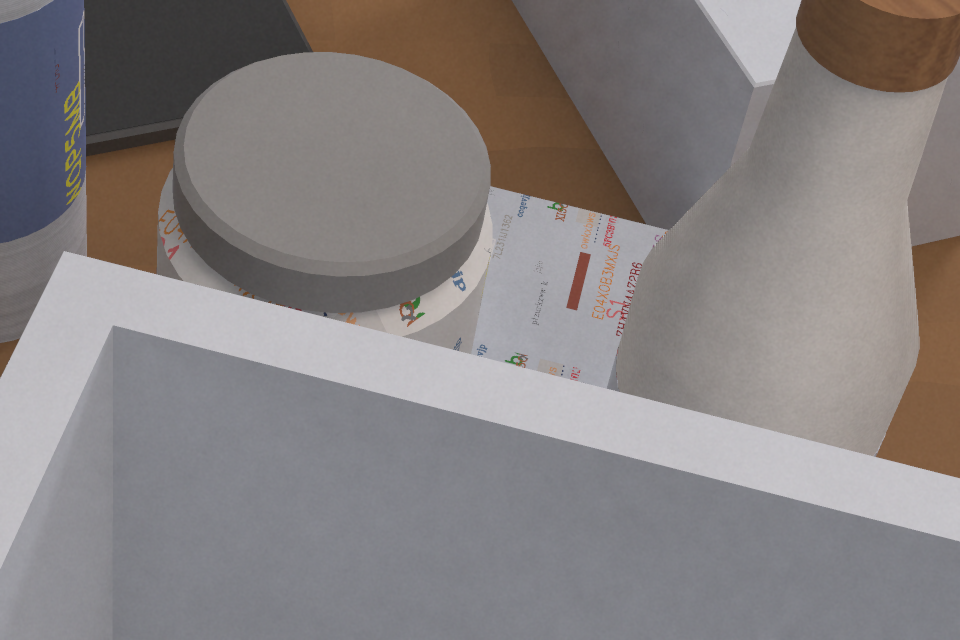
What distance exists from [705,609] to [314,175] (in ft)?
0.487

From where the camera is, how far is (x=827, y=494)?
300mm

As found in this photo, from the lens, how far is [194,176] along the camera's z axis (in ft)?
1.397

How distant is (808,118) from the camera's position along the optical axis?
38.0 cm

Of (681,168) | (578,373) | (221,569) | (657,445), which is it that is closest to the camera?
(657,445)

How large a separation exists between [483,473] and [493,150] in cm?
35.6

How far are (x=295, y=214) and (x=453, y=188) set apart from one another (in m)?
0.034

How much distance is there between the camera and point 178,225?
0.439 meters

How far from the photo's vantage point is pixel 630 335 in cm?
43.7

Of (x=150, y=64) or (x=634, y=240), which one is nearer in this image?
(x=634, y=240)

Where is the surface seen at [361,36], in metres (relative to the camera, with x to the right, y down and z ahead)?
(-0.039, -0.092, 0.684)

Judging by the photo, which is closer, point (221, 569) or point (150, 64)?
point (221, 569)

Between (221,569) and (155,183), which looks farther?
(155,183)

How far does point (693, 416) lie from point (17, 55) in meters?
0.258

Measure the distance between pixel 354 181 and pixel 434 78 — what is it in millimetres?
250

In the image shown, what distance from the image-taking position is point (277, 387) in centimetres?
30.5

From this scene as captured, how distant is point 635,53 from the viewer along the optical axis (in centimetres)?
62.6

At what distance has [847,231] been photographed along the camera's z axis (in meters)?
0.394

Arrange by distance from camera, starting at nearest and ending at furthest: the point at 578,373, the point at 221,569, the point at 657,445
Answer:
1. the point at 657,445
2. the point at 221,569
3. the point at 578,373

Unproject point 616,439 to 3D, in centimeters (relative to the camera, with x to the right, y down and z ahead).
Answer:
(2.0, 1.7, 30.1)

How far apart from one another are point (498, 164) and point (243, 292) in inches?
9.28

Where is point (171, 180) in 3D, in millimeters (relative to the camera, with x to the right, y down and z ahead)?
(-66, -30, 450)

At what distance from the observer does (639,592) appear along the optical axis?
12.68 inches
